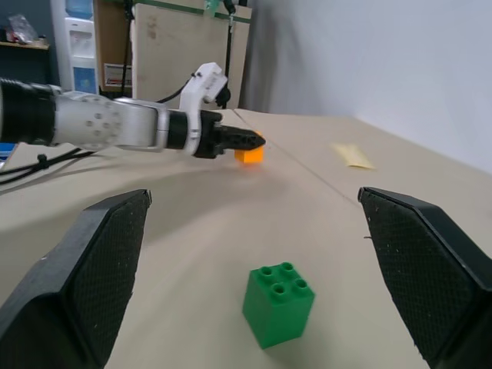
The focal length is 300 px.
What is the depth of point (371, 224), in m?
0.10
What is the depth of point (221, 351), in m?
0.19
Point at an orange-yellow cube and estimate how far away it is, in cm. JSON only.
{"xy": [247, 154], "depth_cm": 43.7}
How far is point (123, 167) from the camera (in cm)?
37.7
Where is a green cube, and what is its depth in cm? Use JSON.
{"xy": [278, 302], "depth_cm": 17.5}
